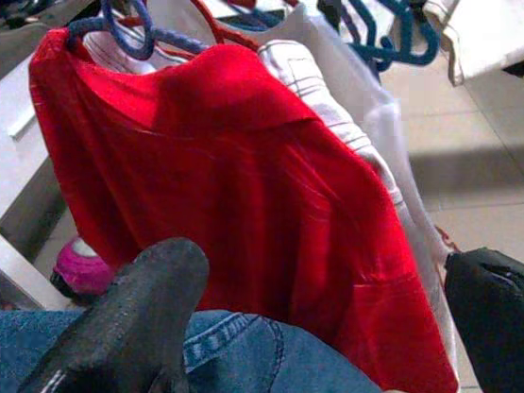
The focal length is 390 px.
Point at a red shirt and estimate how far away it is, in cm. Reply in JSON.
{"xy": [269, 188], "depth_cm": 26.0}
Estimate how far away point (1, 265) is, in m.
0.895
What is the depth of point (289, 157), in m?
0.234
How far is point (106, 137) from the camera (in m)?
0.304
